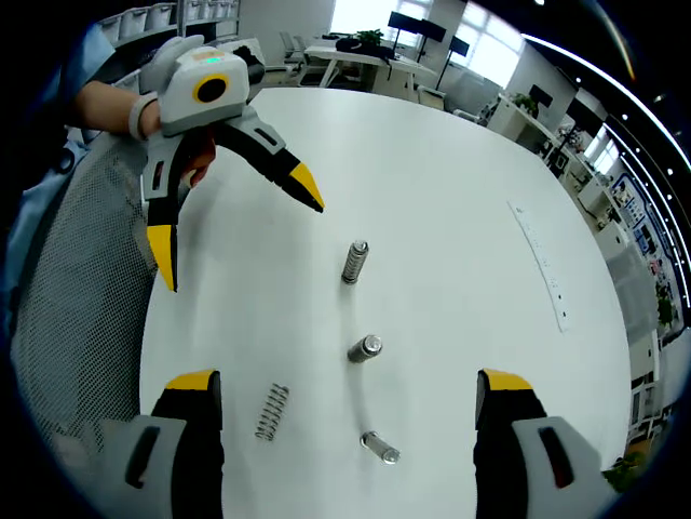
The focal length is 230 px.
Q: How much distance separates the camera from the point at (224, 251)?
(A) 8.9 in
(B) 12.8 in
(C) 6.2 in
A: A
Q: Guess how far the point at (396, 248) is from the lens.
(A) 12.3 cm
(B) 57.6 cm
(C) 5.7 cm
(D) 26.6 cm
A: D
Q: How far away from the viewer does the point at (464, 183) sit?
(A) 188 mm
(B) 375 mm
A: B
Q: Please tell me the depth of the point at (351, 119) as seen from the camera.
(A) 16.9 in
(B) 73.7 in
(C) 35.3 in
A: A
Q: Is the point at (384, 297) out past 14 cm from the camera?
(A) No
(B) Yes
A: B
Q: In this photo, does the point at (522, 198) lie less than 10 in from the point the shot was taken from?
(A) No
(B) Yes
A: A
